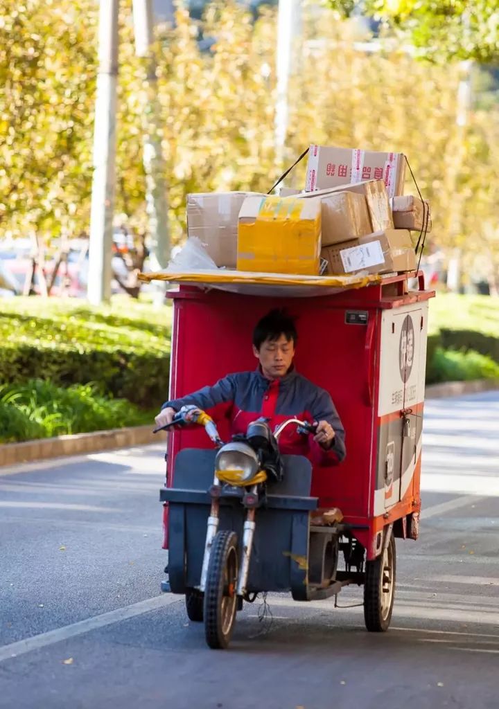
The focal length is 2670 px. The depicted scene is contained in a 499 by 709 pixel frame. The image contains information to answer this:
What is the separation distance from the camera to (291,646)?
12486mm

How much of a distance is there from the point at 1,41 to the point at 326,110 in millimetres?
23271

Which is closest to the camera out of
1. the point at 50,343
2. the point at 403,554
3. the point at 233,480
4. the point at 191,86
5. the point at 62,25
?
the point at 233,480

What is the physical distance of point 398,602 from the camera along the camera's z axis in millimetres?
14901

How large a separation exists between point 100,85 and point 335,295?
21643 millimetres

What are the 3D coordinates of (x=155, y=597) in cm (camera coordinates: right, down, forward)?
(-51, 131, 1444)

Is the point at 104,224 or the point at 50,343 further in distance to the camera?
the point at 104,224

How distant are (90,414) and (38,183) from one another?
4.04 meters

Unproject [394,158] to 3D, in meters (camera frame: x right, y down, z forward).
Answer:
(0.79, -1.07, 14.59)

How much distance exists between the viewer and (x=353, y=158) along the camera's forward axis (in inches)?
579

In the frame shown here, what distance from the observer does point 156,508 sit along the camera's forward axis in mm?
20323

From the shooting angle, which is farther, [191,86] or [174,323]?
[191,86]

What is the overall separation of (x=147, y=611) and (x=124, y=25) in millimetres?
29963

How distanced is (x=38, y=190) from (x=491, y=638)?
18554 millimetres

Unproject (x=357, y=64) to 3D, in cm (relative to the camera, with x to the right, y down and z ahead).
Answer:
(237, -633, 5831)

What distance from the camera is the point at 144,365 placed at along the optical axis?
3028 cm

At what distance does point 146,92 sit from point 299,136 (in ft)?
27.9

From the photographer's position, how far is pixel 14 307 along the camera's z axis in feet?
109

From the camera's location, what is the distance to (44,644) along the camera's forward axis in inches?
477

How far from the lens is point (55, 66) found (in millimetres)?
32303

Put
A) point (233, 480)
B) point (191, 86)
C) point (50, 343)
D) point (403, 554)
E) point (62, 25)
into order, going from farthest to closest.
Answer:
1. point (191, 86)
2. point (62, 25)
3. point (50, 343)
4. point (403, 554)
5. point (233, 480)

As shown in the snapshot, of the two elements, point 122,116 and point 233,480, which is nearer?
point 233,480

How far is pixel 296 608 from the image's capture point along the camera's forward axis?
46.7 ft
